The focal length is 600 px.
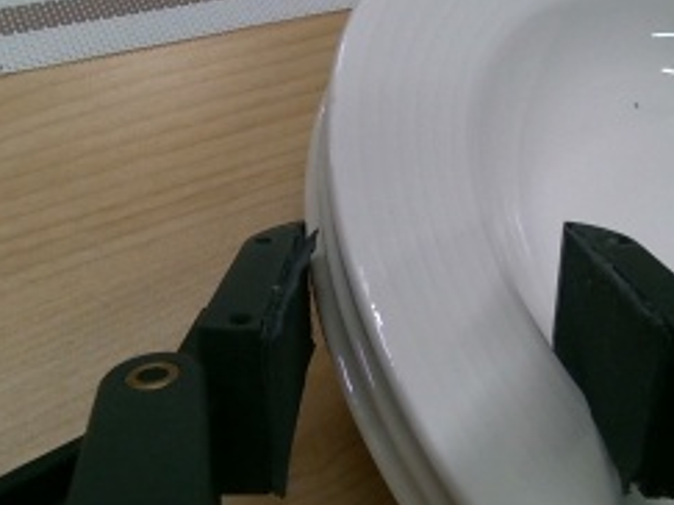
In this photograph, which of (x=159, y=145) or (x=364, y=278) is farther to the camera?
(x=159, y=145)

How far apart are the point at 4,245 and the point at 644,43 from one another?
169 mm

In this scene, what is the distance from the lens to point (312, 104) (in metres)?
0.175

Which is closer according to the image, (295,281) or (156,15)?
(295,281)

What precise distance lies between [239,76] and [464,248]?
0.366 feet

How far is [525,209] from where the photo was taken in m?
0.129

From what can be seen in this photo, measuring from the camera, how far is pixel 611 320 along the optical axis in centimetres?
7.3

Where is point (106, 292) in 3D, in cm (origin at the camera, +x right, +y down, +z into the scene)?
(-5.0, 0.9, 13.7)

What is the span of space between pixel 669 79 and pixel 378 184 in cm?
12.1

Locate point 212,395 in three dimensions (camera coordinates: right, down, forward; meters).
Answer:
(-0.014, 0.016, 0.070)

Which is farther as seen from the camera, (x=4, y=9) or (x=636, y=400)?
(x=4, y=9)

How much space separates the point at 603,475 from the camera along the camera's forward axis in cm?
7.6

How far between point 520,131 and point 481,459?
0.083 m

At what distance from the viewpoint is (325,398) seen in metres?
0.132

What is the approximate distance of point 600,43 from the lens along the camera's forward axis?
0.152 meters

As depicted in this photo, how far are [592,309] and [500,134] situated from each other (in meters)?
0.057

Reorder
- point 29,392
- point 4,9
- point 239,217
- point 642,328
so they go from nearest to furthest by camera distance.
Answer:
point 642,328, point 29,392, point 239,217, point 4,9

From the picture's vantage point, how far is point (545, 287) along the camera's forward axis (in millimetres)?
118

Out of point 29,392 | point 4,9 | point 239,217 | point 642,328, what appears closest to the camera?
point 642,328

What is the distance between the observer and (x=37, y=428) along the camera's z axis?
12.1 cm

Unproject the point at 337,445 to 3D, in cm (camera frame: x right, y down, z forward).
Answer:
(0.0, 4.1, 12.8)

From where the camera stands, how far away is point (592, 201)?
0.140 m

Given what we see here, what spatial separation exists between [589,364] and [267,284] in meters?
0.044
